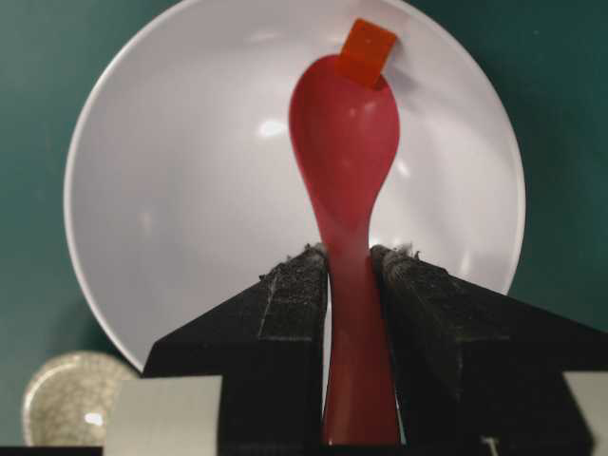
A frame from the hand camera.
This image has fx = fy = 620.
The nearer to the camera, of the point at (427, 258) and the point at (218, 21), is the point at (218, 21).
Looking through the camera, the point at (231, 214) is about 26.0 cm away.
In camera coordinates, the point at (427, 66) has a depth of 21.2 cm.
In this image, the depth of the point at (153, 114) is roughly 22.5 cm.
The point at (269, 173) appears at a camera distance of 25.9 cm.
From the point at (218, 21) to the point at (153, 114) it is 4.2 cm.
From the lens, the point at (159, 254) is about 24.4 cm away.
